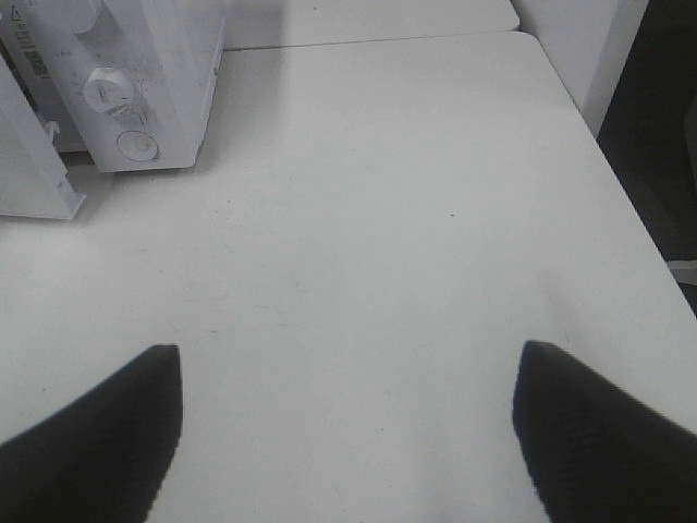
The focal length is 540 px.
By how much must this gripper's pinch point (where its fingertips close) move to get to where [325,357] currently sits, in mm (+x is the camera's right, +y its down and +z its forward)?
(-17, 56, 282)

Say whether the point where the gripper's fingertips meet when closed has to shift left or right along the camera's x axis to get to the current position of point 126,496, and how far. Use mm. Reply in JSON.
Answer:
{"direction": "left", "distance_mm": 38}

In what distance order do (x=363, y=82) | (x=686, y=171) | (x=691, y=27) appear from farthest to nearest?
(x=691, y=27) → (x=686, y=171) → (x=363, y=82)

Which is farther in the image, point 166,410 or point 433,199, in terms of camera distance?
point 433,199

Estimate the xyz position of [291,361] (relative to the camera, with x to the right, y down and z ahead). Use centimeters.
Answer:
(-4.2, 9.0, 40.3)

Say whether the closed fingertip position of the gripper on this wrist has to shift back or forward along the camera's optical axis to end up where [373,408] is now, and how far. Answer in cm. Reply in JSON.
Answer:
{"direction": "forward", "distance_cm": 25.6}

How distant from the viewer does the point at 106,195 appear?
530mm

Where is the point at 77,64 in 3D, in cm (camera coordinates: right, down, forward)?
(-21.7, -14.1, 44.1)

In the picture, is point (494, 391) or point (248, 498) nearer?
point (248, 498)

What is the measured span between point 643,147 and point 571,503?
5.970ft

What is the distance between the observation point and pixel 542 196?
19.94 inches

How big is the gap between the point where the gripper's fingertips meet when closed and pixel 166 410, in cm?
3.8

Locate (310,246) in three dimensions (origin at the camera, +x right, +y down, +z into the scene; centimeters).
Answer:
(-3.3, 0.6, 47.5)

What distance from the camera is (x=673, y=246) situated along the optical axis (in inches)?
55.55

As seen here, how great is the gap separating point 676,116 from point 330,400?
1.818m

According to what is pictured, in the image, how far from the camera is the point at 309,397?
38.3 cm

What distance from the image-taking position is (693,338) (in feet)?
1.324

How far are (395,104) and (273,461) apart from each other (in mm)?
405

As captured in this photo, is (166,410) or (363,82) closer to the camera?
(166,410)

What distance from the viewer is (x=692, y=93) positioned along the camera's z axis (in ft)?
6.047

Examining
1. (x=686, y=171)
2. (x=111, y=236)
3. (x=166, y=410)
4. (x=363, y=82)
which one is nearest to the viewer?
(x=166, y=410)

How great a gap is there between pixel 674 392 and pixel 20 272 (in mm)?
519

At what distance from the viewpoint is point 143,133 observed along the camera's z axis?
49.4 cm

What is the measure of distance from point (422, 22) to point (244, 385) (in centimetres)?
54.7

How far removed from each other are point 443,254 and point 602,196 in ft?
0.543

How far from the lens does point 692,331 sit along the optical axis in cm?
40.8

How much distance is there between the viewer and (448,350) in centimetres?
40.3
